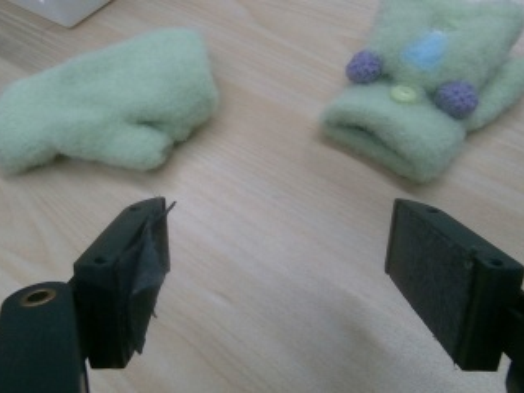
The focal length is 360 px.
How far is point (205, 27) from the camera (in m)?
0.229
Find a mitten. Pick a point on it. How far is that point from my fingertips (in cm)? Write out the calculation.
Where the fingertips would meet: at (272, 217), depth ≈ 11.2 cm
Mitten: at (434, 74), depth ≈ 15.7 cm
Ahead = object depth − fingertip depth = 15.7 − 11.2 = 4.5 cm
Right of the fingertips ≈ 7.5 cm
Down from the fingertips ≈ -6.1 cm
Total distance = √(ahead² + right² + down²) = √(4.5² + 7.5² + (-6.1)²) = 10.7 cm
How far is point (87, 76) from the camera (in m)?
0.180
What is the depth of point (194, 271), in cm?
14.1
